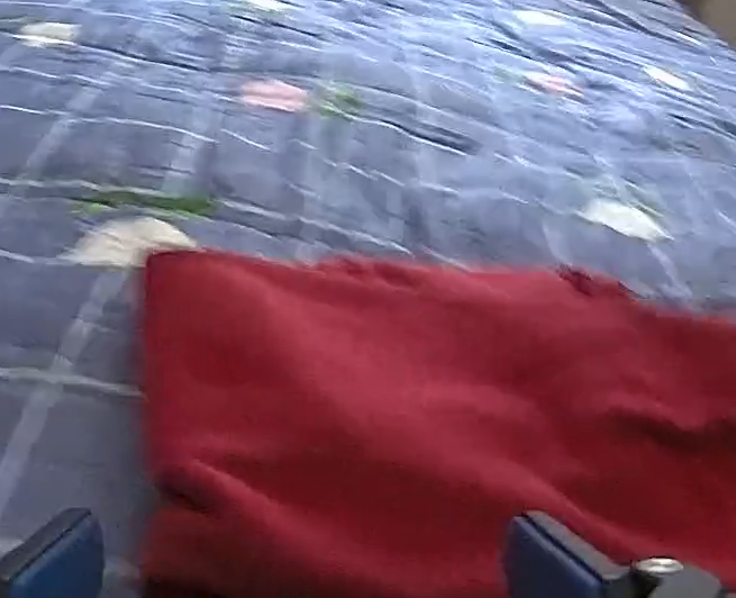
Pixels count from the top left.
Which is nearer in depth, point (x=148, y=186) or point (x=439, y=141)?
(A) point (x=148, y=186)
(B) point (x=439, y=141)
(A)
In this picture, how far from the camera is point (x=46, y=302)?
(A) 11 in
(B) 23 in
(A)
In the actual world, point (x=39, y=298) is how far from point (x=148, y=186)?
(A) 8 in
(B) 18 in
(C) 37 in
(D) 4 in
(D)
